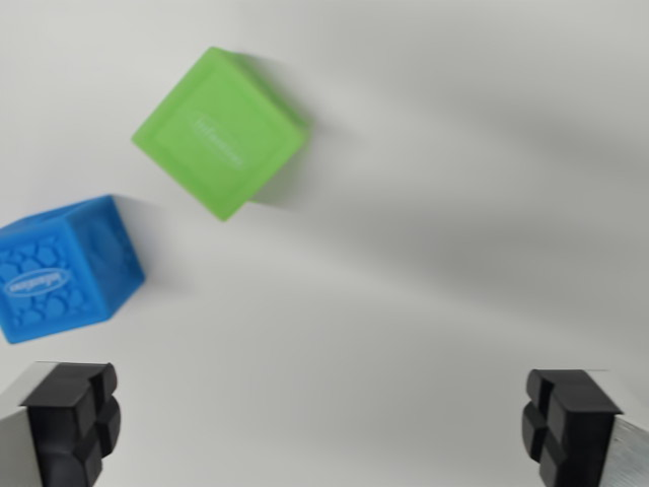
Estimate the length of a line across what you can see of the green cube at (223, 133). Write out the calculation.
Real size: about 5.4 cm
Edges: (174, 88), (271, 176)
Size in pixels = sqrt((271 - 174)^2 + (176 - 88)^2) = 131 px
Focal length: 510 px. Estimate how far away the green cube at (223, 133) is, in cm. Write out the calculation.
Depth = focal length * real size / size in pixels = 510 * 5.4 / 131 = 21.0 cm
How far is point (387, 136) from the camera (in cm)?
27.2
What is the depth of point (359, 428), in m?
0.324
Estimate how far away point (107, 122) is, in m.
0.270
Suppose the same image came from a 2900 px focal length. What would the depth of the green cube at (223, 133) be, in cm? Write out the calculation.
Depth = focal length * real size / size in pixels = 2900 * 5.4 / 131 = 119.5 cm
